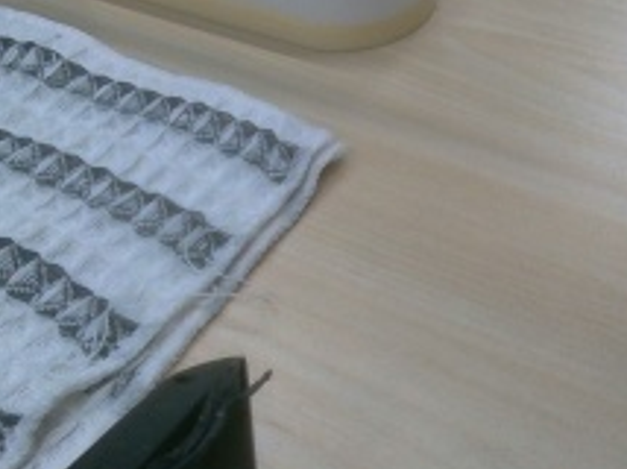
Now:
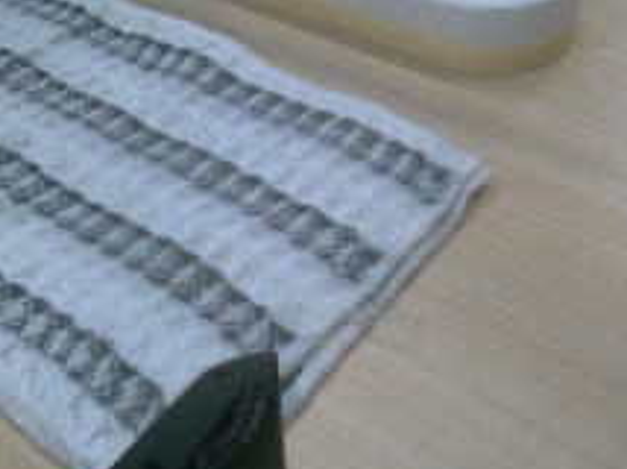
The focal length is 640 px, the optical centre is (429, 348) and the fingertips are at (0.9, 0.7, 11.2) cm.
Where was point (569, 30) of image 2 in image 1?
[428, 0]
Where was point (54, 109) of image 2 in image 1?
out of view
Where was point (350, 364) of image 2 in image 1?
[197, 350]
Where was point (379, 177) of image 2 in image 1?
[229, 159]
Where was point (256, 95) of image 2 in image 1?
[104, 85]
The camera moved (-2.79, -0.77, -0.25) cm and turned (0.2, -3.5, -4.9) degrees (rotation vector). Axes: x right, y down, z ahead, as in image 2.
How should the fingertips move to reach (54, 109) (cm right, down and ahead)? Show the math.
In image 1: out of view, so can't triangulate
Depth by eye ≈ 22.8 cm
Right of the camera ≈ -13.5 cm
Down from the camera ≈ -8.6 cm
Offset = (right, down, depth) − fingertips = (-13.5, -8.6, 22.8) − (0.9, 0.7, 11.2) = (-14.4, -9.3, 11.6) cm
Would closing now pinch that exact spot? no
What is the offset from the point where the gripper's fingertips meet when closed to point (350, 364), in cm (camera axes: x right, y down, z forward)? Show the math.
In image 1: (197, 350)
Lens distortion: small
Without the rotation = (197, 350) rotated by (-0.2, 3.5, 4.9) degrees = (241, 334)
Parallax in x = 241 − 350 = -109 px
Pixels from centre = 241 − 429 = -188 px
Depth = (focal length × move right − pixels from centre × move ahead) ÷ parallax = (640 × (-2.79) − (-188) × (-0.25)) ÷ (-109) = (-1785.6 − 47) ÷ (-109) = -1832.6 ÷ (-109) = 16.8 cm
Right of the camera = (x − centre x) × depth ÷ focal length = (350 − 429) × 16.8 ÷ 640 = -2.1 cm
Down from the camera = (y − centre y) × depth ÷ focal length = (364 − 348) × 16.8 ÷ 640 = 0.4 cm
Offset = (right, down, depth) − fingertips = (-2.1, 0.4, 16.8) − (0.9, 0.7, 11.2) = (-3.0, -0.3, 5.6) cm
Would closing now pinch that exact spot? no
